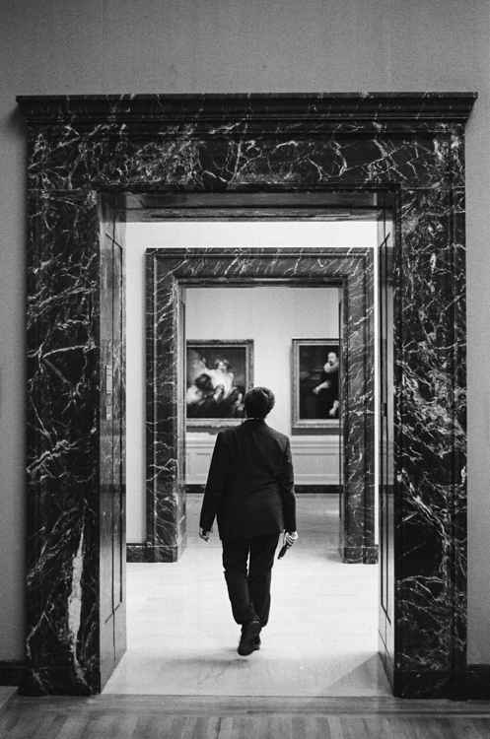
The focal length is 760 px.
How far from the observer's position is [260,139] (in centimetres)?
426

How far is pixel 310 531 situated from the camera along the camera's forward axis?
31.3 ft

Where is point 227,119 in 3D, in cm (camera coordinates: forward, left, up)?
(424, 10, 140)

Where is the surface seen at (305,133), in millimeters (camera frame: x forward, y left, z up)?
(4246, -338, 1326)

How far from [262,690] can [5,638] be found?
1.49m

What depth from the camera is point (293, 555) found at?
324 inches

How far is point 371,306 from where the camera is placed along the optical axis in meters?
7.78

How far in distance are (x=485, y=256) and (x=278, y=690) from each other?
2722 mm

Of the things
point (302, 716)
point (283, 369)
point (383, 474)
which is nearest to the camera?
point (302, 716)

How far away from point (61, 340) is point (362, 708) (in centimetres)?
260

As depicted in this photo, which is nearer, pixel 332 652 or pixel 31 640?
pixel 31 640

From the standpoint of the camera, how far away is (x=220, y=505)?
16.0 feet

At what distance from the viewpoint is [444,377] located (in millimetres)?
4211

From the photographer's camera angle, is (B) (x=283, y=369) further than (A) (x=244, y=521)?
Yes

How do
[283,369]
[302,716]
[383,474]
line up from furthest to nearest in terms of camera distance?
1. [283,369]
2. [383,474]
3. [302,716]

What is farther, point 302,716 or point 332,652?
point 332,652

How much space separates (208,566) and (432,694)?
384 centimetres

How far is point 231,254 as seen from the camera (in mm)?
7809

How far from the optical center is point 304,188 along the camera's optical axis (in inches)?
168

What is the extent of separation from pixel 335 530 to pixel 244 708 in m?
5.66

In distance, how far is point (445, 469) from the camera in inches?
165

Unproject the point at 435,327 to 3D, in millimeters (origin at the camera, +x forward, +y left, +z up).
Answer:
(4211, -1060, 233)

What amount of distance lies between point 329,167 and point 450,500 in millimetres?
1977
